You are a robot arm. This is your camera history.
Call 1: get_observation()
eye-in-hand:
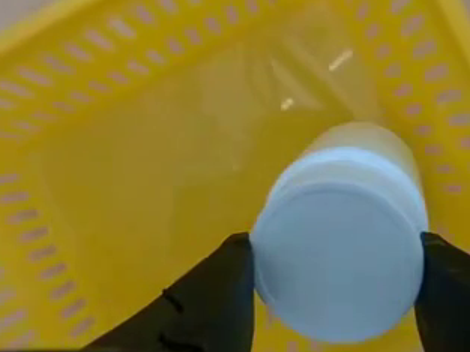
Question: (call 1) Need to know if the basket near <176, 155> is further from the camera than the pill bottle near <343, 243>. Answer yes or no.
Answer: yes

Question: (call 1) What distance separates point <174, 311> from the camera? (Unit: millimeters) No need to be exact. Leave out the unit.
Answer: 70

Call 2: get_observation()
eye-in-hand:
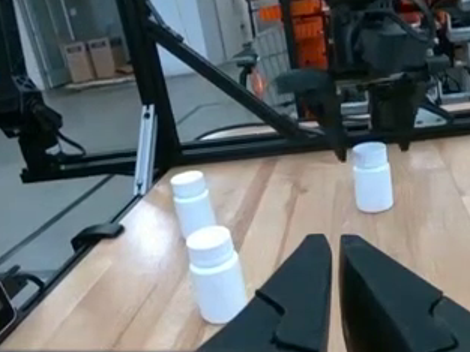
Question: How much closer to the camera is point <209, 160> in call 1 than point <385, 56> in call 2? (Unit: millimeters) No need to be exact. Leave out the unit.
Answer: 272

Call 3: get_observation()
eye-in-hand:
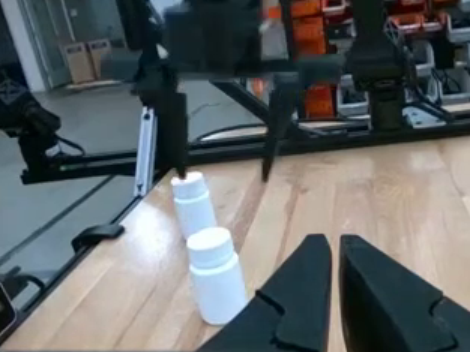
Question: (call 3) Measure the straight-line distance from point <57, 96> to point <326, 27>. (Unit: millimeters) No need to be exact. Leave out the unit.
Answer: 3658

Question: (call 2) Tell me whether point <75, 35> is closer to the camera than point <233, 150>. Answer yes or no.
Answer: no

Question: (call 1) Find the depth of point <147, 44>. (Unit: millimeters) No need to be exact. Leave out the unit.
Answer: 147

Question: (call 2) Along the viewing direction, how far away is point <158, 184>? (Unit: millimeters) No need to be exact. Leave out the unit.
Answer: 763

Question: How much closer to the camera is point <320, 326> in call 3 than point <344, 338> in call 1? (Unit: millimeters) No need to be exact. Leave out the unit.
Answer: 29

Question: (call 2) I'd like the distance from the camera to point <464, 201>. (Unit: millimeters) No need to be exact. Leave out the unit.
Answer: 503

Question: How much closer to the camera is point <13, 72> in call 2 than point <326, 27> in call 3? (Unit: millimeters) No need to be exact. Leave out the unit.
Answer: 1667

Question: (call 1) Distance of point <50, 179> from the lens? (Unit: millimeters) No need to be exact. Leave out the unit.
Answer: 178

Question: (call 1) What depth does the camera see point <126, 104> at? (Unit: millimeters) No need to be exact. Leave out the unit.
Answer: 173

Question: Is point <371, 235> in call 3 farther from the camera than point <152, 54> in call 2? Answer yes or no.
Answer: no

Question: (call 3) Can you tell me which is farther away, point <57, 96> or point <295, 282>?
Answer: point <57, 96>

